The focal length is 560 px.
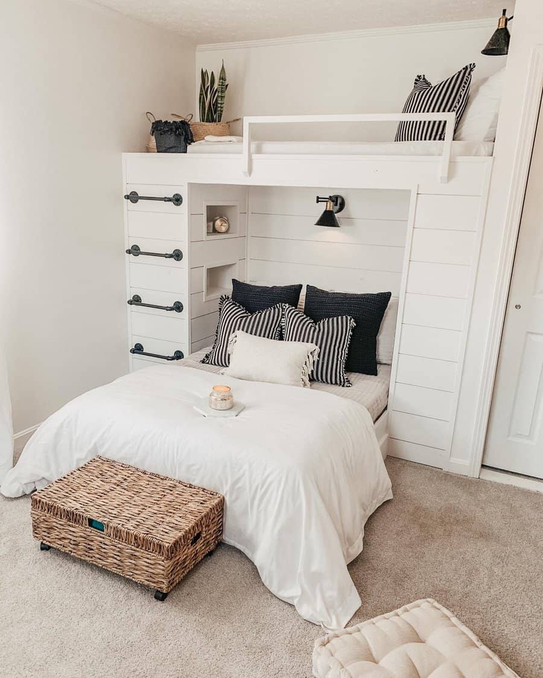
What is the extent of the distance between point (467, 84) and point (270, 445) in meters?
2.10

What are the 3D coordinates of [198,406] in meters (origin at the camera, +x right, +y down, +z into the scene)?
(-0.32, 0.30, 2.45)

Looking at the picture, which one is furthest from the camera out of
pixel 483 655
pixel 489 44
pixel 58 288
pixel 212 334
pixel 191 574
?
pixel 212 334

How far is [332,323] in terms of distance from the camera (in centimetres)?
311

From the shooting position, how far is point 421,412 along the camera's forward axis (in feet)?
9.96

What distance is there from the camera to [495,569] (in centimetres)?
225

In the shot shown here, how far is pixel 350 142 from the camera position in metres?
3.28

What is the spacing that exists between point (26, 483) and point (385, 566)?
164 centimetres

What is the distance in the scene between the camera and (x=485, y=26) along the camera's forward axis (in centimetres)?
306

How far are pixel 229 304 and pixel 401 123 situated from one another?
139 cm

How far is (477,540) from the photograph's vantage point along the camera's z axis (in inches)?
95.8

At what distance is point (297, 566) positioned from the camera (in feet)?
6.58

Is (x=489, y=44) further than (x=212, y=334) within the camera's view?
No

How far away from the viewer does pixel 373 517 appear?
2.56 metres

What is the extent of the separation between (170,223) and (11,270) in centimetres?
98

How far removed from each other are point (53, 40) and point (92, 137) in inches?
20.1

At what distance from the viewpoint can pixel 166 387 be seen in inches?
104

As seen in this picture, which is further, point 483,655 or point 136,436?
point 136,436

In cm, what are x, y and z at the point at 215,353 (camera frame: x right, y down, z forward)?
(-32, 8, 318)

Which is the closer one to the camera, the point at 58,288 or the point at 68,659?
the point at 68,659

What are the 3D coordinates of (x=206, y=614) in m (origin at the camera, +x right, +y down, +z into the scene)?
(-0.23, 0.97, 1.95)

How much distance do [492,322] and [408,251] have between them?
1.80 ft

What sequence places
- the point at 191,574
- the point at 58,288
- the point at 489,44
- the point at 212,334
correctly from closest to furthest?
the point at 191,574
the point at 489,44
the point at 58,288
the point at 212,334
